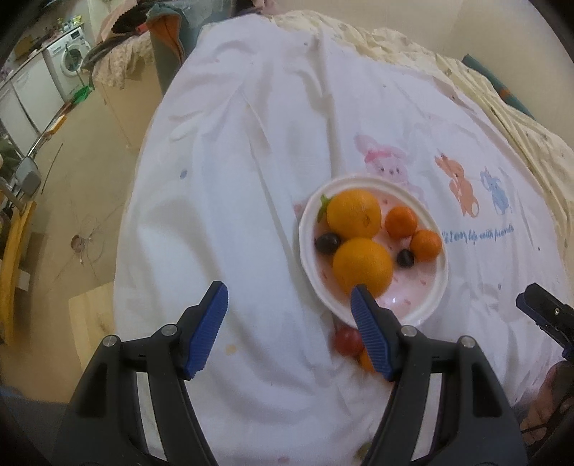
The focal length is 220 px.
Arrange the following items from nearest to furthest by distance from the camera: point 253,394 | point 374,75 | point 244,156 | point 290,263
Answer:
1. point 253,394
2. point 290,263
3. point 244,156
4. point 374,75

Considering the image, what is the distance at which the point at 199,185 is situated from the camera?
0.212m

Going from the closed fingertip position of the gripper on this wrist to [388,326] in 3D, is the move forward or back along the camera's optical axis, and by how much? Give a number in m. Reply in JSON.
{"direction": "back", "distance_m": 0.053}

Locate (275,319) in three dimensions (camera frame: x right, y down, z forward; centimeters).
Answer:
(-1.2, 8.2, 19.1)

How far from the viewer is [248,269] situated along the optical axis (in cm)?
20.3

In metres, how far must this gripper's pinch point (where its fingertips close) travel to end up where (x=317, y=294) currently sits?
0.077

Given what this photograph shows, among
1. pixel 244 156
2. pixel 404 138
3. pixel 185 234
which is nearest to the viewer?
pixel 185 234

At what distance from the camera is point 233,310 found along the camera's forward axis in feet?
0.595

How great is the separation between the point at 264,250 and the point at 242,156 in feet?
0.410

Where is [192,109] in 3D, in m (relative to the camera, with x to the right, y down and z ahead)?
(-0.144, -0.180, 0.271)

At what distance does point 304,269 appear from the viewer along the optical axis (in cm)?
21.0

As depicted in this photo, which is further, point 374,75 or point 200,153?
point 374,75

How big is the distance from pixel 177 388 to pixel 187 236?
0.169m

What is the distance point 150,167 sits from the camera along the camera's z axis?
0.800 ft

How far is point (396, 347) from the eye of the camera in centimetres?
6.7

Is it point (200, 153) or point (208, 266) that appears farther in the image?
point (200, 153)

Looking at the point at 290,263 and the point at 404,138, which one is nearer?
the point at 290,263

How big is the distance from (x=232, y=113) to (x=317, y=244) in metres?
0.227

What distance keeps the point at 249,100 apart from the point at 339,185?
20.7 centimetres

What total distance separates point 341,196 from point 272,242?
0.087 metres

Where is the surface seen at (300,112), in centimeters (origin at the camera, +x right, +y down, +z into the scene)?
(1.9, -19.0, 32.2)

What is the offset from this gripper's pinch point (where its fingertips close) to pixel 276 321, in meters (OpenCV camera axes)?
(-0.011, 0.048, 0.060)

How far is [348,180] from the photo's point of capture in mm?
270

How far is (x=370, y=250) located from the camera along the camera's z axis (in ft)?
0.631

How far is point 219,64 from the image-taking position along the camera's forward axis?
0.981 feet

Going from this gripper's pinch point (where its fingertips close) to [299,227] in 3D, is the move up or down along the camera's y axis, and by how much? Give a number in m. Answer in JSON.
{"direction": "up", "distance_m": 0.038}

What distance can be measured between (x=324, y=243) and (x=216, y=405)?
7.62 inches
